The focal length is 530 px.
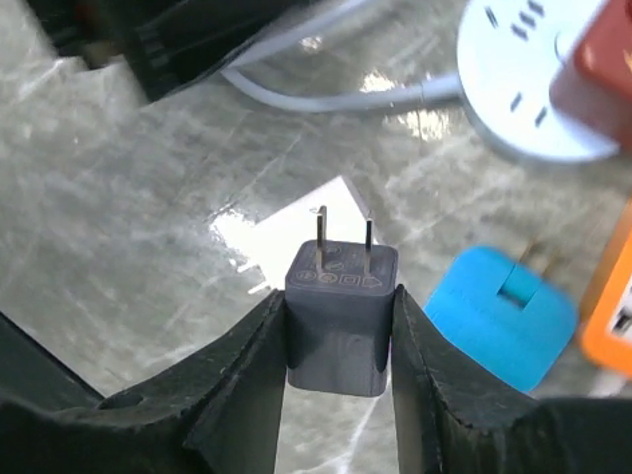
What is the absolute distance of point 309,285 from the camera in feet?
0.434

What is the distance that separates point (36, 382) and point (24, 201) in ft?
0.361

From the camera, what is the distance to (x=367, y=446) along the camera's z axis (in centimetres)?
27.9

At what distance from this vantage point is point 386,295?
0.129m

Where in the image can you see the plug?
[344, 301]

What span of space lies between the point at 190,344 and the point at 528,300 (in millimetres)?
185

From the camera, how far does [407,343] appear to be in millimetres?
104

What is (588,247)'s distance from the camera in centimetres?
24.8

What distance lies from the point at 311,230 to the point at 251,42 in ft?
0.341

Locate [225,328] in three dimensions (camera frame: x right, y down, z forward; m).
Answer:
(-0.050, 0.051, 0.300)

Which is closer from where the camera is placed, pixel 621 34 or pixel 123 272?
pixel 621 34

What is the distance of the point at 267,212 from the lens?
292mm

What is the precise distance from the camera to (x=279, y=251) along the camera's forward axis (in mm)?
263

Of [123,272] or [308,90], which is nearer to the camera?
[308,90]

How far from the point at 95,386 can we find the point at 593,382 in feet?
0.908

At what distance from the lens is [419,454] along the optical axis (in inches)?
3.13

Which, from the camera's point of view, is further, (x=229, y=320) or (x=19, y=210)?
(x=19, y=210)

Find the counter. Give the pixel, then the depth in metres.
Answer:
[121,228], 0.316 metres

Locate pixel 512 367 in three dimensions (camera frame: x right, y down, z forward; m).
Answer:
(0.093, 0.062, 0.242)

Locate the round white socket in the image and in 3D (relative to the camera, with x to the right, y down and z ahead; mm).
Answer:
(521,40), at (92, -87, 228)
